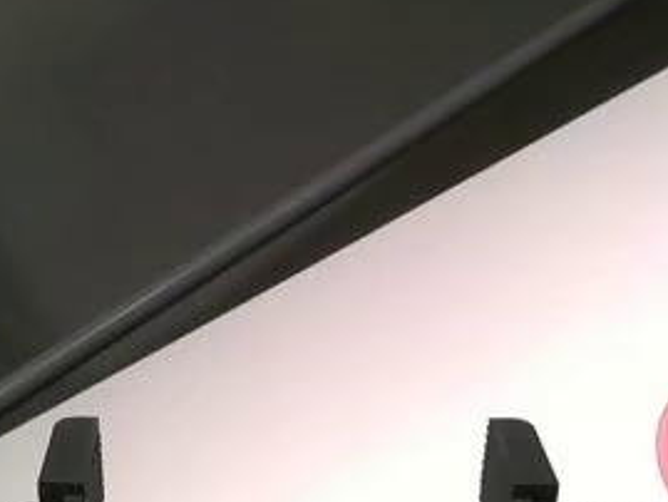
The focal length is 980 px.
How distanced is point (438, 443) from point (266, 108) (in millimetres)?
639

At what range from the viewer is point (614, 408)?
35.3cm

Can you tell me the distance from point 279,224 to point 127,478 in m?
0.433

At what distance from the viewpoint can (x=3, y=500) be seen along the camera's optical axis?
0.416m

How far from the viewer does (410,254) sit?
471 millimetres

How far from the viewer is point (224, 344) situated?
460 millimetres

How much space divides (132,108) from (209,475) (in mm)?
558

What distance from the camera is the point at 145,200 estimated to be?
92.3cm

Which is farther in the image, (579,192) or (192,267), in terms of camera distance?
(192,267)

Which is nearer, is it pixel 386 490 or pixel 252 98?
pixel 386 490

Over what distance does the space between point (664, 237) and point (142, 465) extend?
23.7 centimetres

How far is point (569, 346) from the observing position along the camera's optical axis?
38.6 centimetres

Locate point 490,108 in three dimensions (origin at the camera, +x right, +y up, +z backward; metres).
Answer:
(0.175, 0.163, -1.114)

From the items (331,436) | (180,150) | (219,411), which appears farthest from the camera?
(180,150)

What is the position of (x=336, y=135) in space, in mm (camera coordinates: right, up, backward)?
(1, 121, -1014)

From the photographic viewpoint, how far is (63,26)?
2.701 ft

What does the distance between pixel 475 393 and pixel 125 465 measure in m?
0.149

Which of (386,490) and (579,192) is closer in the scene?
(386,490)

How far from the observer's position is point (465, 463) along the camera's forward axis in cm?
35.4

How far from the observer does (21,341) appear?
35.80 inches

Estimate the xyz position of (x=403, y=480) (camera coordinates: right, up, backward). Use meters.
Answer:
(0.024, -0.081, -0.356)

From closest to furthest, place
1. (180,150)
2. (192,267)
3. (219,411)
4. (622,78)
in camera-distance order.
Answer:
1. (219,411)
2. (192,267)
3. (180,150)
4. (622,78)

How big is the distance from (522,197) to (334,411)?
15.2 cm
